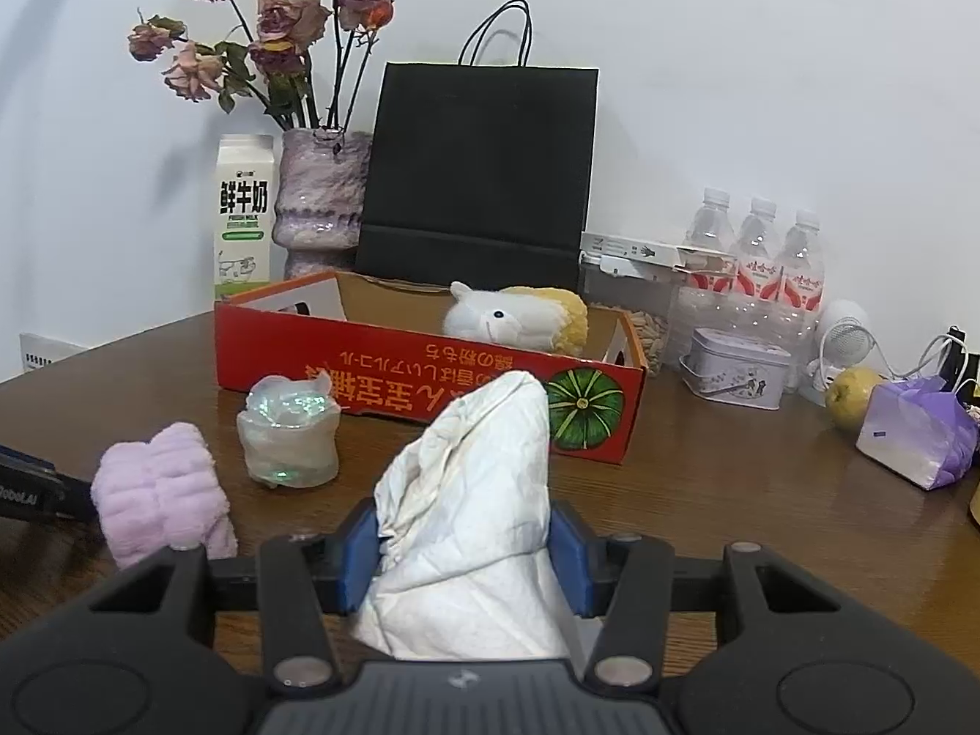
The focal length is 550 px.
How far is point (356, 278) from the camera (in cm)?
60.5
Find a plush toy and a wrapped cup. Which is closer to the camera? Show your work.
Plush toy: at (515, 311), depth ≈ 37.3 cm
Wrapped cup: at (288, 437), depth ≈ 27.2 cm
Comparison: 27.2 < 37.3
Closer to the camera: wrapped cup
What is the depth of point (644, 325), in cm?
57.2
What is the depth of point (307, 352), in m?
0.39
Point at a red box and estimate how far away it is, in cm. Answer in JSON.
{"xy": [428, 366], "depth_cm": 37.3}
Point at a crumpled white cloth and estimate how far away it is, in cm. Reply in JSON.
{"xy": [466, 514], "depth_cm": 12.4}
